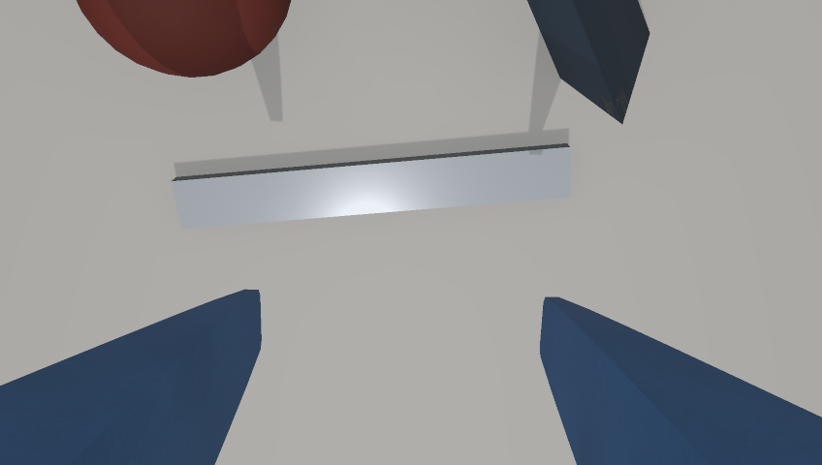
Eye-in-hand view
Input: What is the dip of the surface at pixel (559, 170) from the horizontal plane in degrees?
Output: about 0 degrees
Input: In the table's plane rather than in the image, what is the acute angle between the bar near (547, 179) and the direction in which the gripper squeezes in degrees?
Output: about 7 degrees
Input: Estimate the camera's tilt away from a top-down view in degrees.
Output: about 22 degrees
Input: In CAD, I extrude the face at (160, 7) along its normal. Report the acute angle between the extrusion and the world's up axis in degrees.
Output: about 23 degrees
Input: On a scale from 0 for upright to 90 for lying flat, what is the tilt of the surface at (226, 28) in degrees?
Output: about 40 degrees
